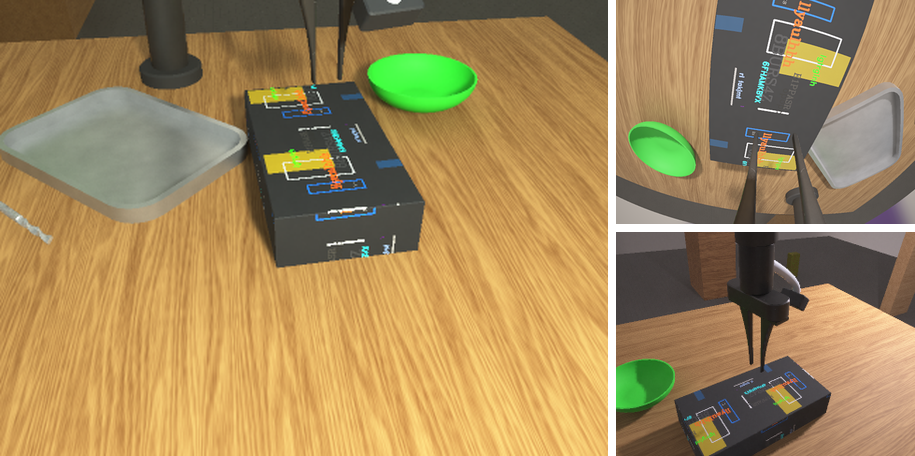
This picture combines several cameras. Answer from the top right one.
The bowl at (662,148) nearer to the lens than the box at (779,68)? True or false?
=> False.
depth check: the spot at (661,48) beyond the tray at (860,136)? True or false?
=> False.
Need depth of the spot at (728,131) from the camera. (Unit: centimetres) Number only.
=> 20.1
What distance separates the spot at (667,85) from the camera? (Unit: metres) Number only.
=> 0.224
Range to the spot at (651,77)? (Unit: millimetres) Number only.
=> 215
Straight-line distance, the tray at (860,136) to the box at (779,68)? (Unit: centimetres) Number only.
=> 23.4
